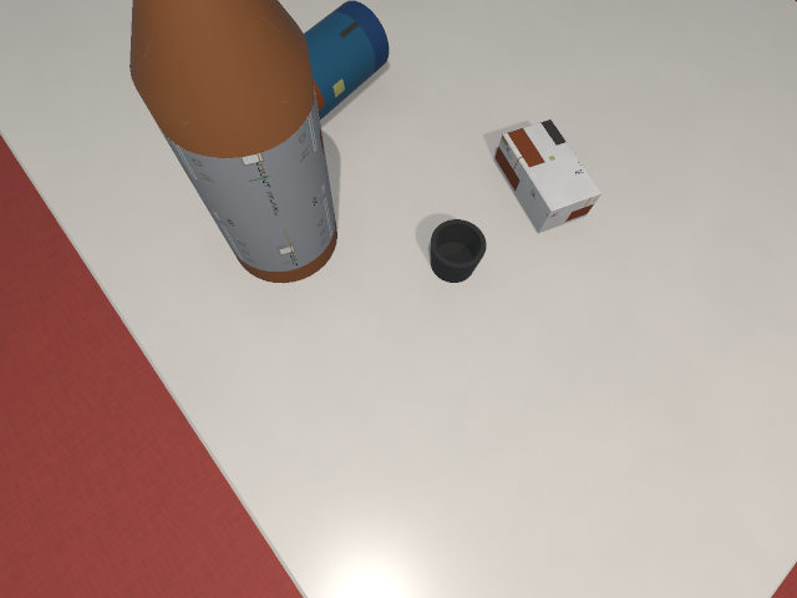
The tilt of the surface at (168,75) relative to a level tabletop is 63°.
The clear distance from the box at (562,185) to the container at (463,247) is 4.3 centimeters.
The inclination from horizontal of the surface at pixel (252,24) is 63°.
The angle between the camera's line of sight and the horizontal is 67°.
